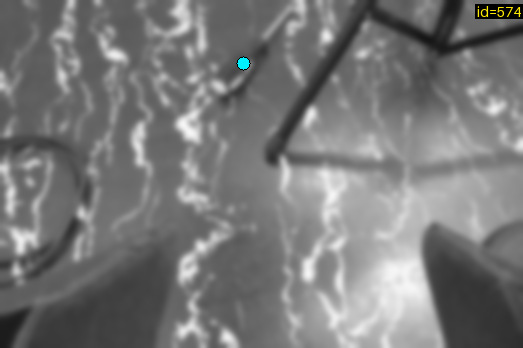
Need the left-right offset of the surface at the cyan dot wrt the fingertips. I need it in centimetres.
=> That's 6 centimetres to the left.
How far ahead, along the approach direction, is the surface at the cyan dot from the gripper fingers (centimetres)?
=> The surface at the cyan dot is 29 centimetres ahead.
